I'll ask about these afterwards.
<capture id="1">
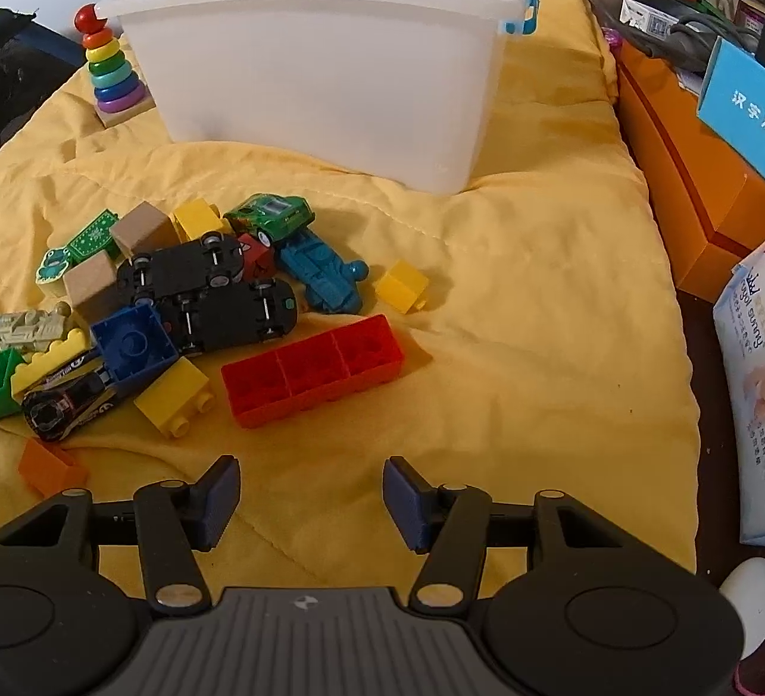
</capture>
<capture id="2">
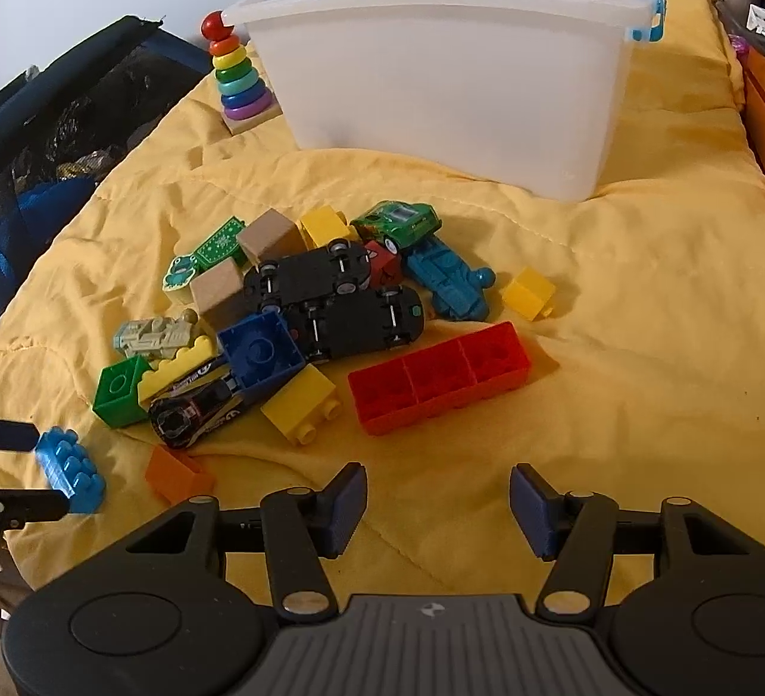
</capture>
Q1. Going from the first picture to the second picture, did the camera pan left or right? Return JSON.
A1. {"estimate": "left"}

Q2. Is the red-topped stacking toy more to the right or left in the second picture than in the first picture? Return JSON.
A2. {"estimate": "right"}

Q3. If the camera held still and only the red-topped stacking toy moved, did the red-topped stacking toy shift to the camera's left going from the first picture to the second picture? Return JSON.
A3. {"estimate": "no"}

